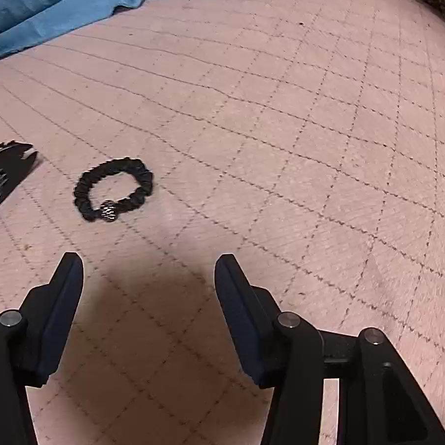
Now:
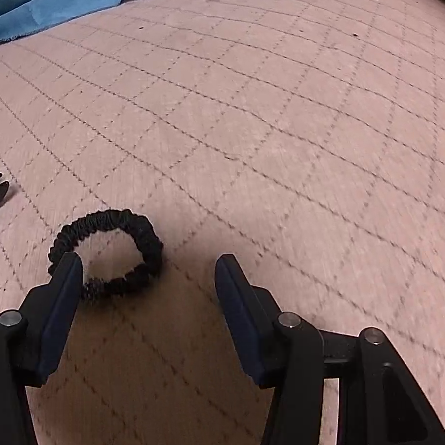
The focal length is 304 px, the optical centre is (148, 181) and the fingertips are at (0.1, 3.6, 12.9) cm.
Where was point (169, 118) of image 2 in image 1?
[154, 98]
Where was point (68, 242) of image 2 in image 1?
[86, 184]
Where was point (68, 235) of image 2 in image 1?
[87, 179]
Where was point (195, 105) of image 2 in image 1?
[173, 88]
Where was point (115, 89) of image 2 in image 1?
[112, 82]
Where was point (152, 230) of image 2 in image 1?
[145, 167]
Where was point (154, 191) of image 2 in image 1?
[145, 145]
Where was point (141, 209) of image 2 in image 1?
[137, 156]
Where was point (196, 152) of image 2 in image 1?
[175, 119]
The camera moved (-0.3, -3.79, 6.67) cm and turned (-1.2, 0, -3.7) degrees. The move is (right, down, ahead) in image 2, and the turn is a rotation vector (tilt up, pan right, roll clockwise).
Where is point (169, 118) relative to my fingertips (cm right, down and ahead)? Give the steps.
Match in image 1: (154, 98)
Lens distortion: too large to triangulate
Estimated depth ~ 19.8 cm
Right of the camera = (x - centre x) * depth / focal length = (169 - 148) * 19.8 / 304 = 1.4 cm
Down from the camera = (y - centre y) * depth / focal length = (118 - 181) * 19.8 / 304 = -4.1 cm
Offset = (right, down, depth) - fingertips = (1.4, -4.1, 19.8) - (0.1, 3.6, 12.9) = (1.3, -7.7, 6.9) cm
Would closing now pinch that exact spot? no
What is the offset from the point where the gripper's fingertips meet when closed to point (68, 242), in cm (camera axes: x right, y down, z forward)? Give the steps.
Match in image 1: (86, 184)
Lens distortion: small
With the camera's turn undone = (86, 184) rotated by (1.2, 0, 3.7) degrees = (86, 174)
Parallax in y = 174 - 242 = -68 px
Pixels from centre = 174 - 181 = -7 px
Depth = (focal length * move down - pixels from centre * move ahead) / parallax = (304 * (-3.79) - (-7) * 6.67) / (-68) = (-1152.16 - (-46.69)) / (-68) = -1105.47 / (-68) = 16.3 cm
Right of the camera ~ -4.4 cm
Down from the camera ~ 3.4 cm
Offset = (right, down, depth) - fingertips = (-4.4, 3.4, 16.3) - (0.1, 3.6, 12.9) = (-4.5, -0.2, 3.4) cm
Would closing now pinch that exact spot? no
